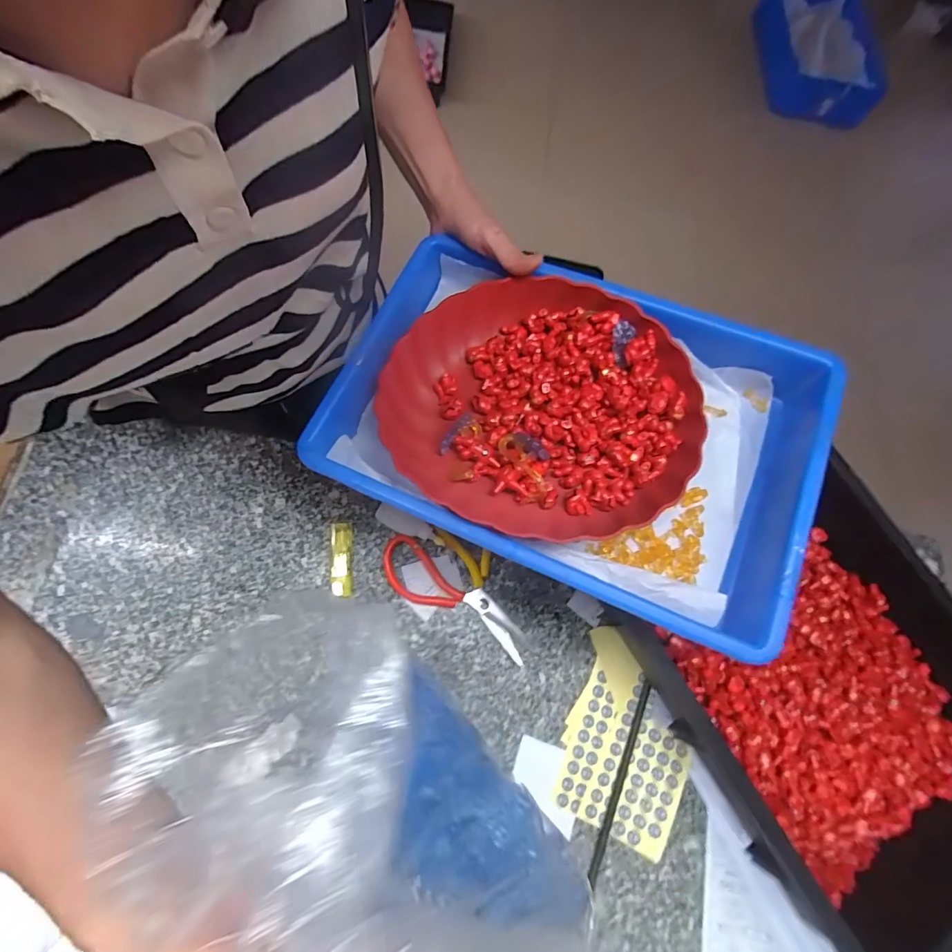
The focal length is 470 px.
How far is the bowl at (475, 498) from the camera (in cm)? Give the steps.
Endpoints: (374, 410), (703, 410)
Physical span ≈ 27.6 cm
Span in pixels = 703 − 374 = 329 px
Depth = focal length × physical span / span in pixels = 470 × 27.6 / 329 = 39.4 cm
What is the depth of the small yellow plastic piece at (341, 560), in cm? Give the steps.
Endpoints: (341, 522), (341, 597)
Physical span ≈ 8.1 cm
Span in pixels = 597 − 522 = 75 px
Depth = focal length × physical span / span in pixels = 470 × 8.1 / 75 = 50.8 cm
